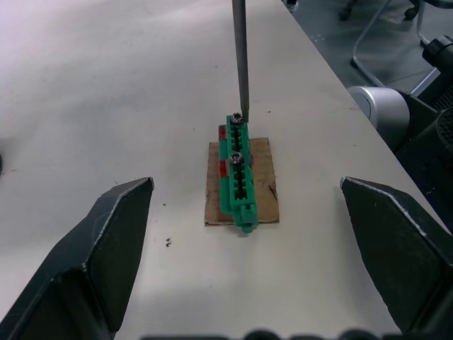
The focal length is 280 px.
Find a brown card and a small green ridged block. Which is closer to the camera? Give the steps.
Brown card: at (260, 148), depth ≈ 12.6 cm
Small green ridged block: at (238, 202), depth ≈ 9.9 cm
Compare the depths: 9.9 < 12.6
Answer: small green ridged block
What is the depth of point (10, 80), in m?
0.18
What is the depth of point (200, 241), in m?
0.10
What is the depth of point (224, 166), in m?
0.11
